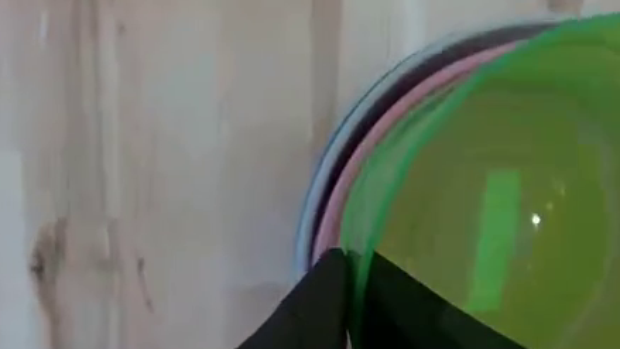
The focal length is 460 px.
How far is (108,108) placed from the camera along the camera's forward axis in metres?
0.20

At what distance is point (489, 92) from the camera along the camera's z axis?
13.3 centimetres

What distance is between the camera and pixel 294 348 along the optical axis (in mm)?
59

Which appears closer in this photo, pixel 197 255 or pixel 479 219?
pixel 479 219

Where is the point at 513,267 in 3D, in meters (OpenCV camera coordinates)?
(0.067, 0.031, 0.149)

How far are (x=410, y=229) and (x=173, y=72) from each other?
0.424 feet

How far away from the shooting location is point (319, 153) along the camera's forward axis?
0.21m

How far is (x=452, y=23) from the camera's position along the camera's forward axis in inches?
8.60

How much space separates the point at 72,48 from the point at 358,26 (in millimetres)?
129

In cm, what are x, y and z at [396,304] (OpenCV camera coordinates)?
(1.4, 2.1, 7.4)

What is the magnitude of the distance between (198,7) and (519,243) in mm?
165

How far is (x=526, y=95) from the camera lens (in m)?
0.13

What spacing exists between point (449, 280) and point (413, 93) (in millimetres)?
61

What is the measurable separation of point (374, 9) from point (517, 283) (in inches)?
5.35

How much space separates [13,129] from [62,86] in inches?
1.14

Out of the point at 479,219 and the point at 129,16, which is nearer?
the point at 479,219

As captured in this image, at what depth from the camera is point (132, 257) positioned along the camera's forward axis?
20.8 cm

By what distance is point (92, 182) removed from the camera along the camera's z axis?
0.20 metres

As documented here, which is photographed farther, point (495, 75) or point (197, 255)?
point (197, 255)

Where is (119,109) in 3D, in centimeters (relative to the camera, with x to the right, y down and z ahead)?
(-8.6, -2.9, 20.5)

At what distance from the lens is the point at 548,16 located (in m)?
0.22
